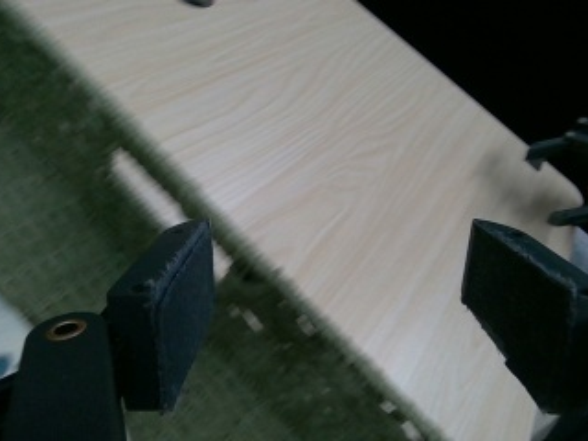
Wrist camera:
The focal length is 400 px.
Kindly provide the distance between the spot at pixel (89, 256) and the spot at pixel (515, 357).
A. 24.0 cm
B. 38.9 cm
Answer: A
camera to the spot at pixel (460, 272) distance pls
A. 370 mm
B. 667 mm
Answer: A
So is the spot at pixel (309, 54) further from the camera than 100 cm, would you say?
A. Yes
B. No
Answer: B
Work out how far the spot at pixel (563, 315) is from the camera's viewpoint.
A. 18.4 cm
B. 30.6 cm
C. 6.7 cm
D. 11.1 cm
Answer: C
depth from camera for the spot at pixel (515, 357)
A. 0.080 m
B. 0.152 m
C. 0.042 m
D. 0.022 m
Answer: A
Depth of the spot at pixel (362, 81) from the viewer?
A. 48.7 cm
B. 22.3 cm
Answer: A
